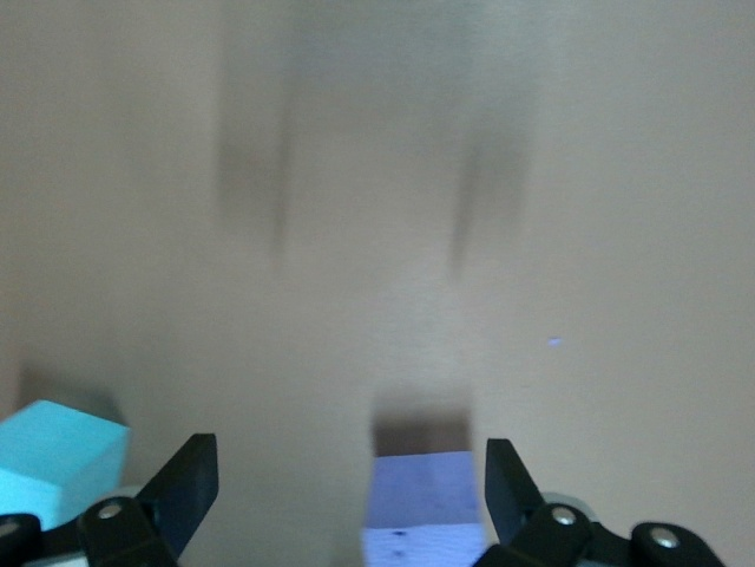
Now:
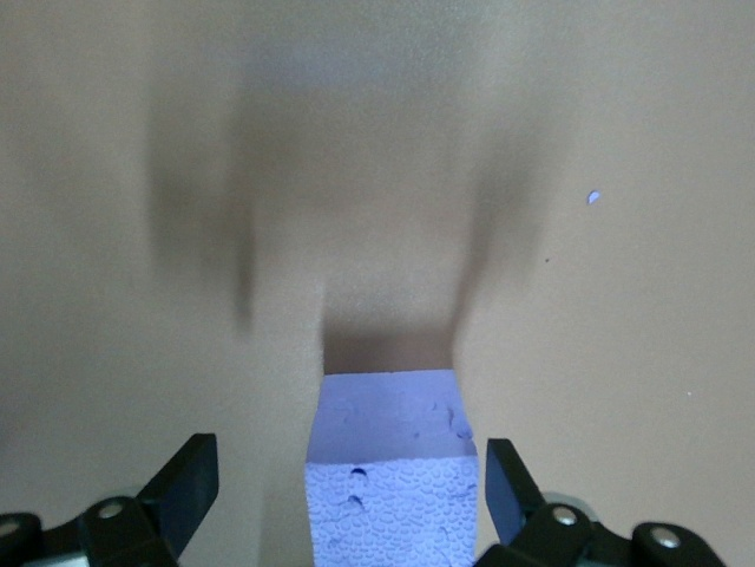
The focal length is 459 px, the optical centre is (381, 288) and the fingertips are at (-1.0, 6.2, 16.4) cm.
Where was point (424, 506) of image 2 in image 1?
[445, 558]
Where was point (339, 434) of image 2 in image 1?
[385, 505]
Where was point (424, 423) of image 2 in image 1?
[447, 496]
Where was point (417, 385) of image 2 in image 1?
[441, 465]
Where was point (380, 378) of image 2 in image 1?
[414, 459]
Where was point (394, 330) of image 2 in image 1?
[423, 419]
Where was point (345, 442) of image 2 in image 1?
[390, 511]
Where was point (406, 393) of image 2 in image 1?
[434, 472]
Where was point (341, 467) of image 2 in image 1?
[388, 530]
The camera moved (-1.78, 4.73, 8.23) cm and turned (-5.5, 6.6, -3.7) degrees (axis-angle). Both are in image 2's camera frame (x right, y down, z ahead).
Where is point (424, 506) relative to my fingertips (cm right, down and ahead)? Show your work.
Same point in image 1: (445, 558)
Lens distortion: small
Without the rotation = (445, 558) rotated by (5.5, -6.6, 3.7) degrees = (375, 502)
Disparity in x = 375 - 424 = -49 px
Pixels from centre = 375 - 381 = -6 px
Depth = (focal length * move right - pixels from centre * move ahead) / disparity = (459 * (-1.78) - (-6) * 8.23) / (-49) = (-817.02 - (-49.38)) / (-49) = -767.64 / (-49) = 15.7 cm
Right of the camera = (x - centre x) * depth / focal length = (424 - 381) * 15.7 / 459 = 1.5 cm
Down from the camera = (y - centre y) * depth / focal length = (506 - 288) * 15.7 / 459 = 7.5 cm
From the fingertips = (right, down, depth) - fingertips = (1.5, 7.5, 15.7) - (-1.0, 6.2, 16.4) = (2.5, 1.3, -0.7) cm
If I closed now, would that point be between the fingertips? maybe
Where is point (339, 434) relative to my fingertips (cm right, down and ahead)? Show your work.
Same point in image 1: (385, 505)
Lens distortion: too large to triangulate
Depth ≈ 15.8 cm
Right of the camera = (x - centre x) * depth / focal length = (339 - 381) * 15.8 / 459 = -1.4 cm
Down from the camera = (y - centre y) * depth / focal length = (434 - 288) * 15.8 / 459 = 5.0 cm
From the fingertips = (right, down, depth) - fingertips = (-1.4, 5.0, 15.8) - (-1.0, 6.2, 16.4) = (-0.4, -1.2, -0.6) cm
If I closed now, would that point be between the fingertips? maybe
